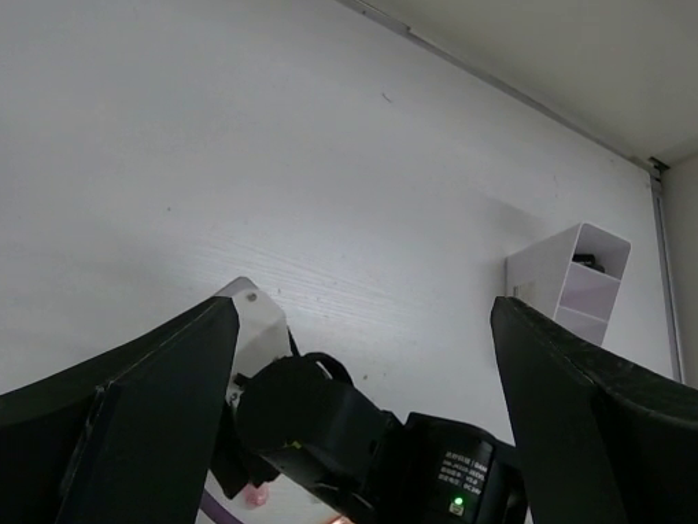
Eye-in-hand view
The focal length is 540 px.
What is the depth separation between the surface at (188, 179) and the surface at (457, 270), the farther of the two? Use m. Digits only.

0.132

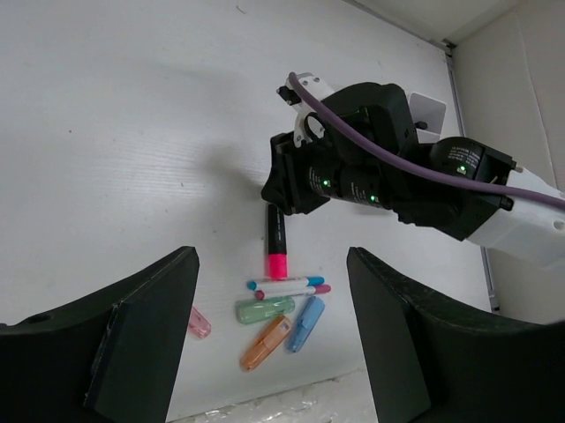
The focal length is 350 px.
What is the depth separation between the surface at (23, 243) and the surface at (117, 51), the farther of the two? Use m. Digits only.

0.087

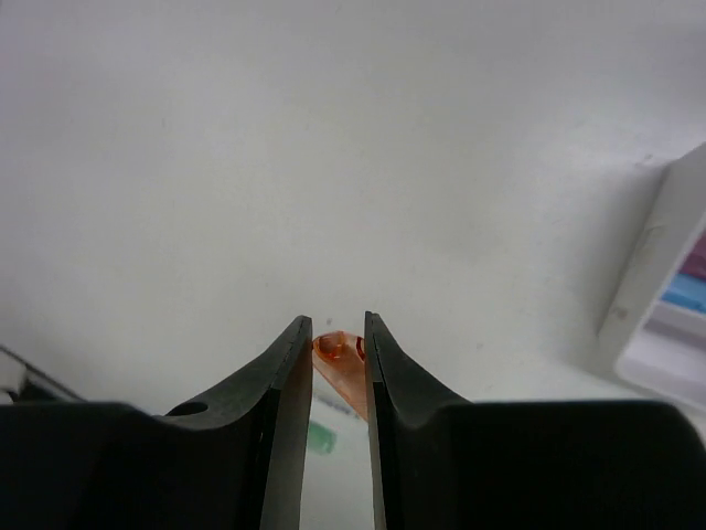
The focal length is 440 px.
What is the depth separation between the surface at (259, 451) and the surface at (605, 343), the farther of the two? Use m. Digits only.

0.230

